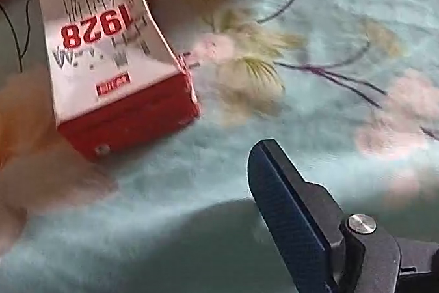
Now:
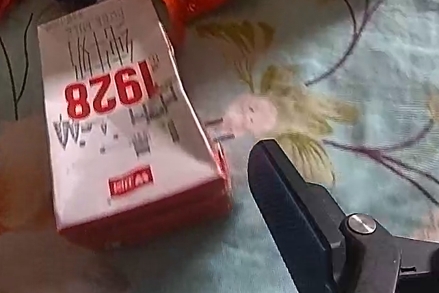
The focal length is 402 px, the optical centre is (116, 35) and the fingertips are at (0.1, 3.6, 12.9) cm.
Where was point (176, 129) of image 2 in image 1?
[147, 45]
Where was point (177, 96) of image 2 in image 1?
[147, 22]
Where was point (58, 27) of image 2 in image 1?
out of view
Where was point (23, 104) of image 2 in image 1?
[26, 59]
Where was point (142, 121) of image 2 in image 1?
[121, 45]
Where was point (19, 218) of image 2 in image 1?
[25, 145]
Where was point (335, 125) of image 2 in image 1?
[283, 51]
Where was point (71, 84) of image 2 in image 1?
[66, 25]
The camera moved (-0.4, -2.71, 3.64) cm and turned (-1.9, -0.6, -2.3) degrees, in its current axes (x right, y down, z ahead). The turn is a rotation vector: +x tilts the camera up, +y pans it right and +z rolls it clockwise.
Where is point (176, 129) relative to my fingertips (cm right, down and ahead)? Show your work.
In image 1: (147, 45)
Lens distortion: small
Corrected for the turn = (147, 45) rotated by (1.9, 0.6, 2.3) degrees = (151, 33)
Parallax in y = 33 - 129 = -96 px
Pixels from centre = 33 - 35 = -2 px
Depth = (focal length · move down - pixels from centre · move ahead) / parallax = (402 · (-2.71) - (-2) · 3.64) / (-96) = (-1089.42 - (-7.28)) / (-96) = -1082.14 / (-96) = 11.3 cm
Right of the camera = (x - centre x) · depth / focal length = (176 - 116) · 11.3 / 402 = 1.7 cm
Down from the camera = (y - centre y) · depth / focal length = (129 - 35) · 11.3 / 402 = 2.6 cm
From the fingertips = (right, down, depth) - fingertips = (1.7, 2.6, 11.3) - (0.1, 3.6, 12.9) = (1.6, -1.0, -1.6) cm
Would the fingertips close on that exact spot? maybe
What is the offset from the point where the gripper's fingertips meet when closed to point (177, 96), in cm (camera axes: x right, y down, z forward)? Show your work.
In image 1: (147, 22)
Lens distortion: small
Corrected for the turn = (147, 22) rotated by (1.9, 0.6, 2.3) degrees = (152, 10)
Parallax in y = 10 - 96 = -86 px
Pixels from centre = 10 - 35 = -25 px
Depth = (focal length · move down - pixels from centre · move ahead) / parallax = (402 · (-2.71) - (-25) · 3.64) / (-86) = (-1089.42 - (-91)) / (-86) = -998.42 / (-86) = 11.6 cm
Right of the camera = (x - centre x) · depth / focal length = (177 - 116) · 11.6 / 402 = 1.8 cm
Down from the camera = (y - centre y) · depth / focal length = (96 - 35) · 11.6 / 402 = 1.8 cm
From the fingertips = (right, down, depth) - fingertips = (1.8, 1.8, 11.6) - (0.1, 3.6, 12.9) = (1.7, -1.8, -1.3) cm
Would the fingertips close on that exact spot? no
